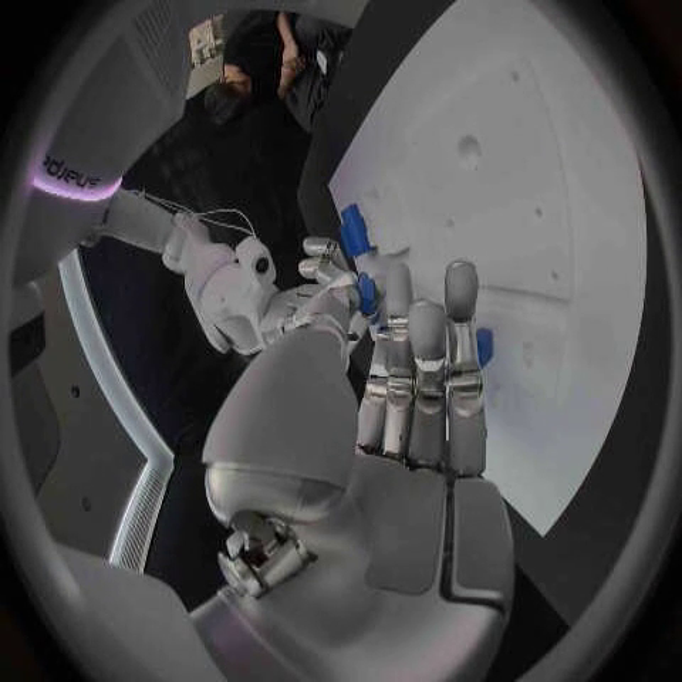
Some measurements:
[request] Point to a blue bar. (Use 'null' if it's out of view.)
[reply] [357, 235]
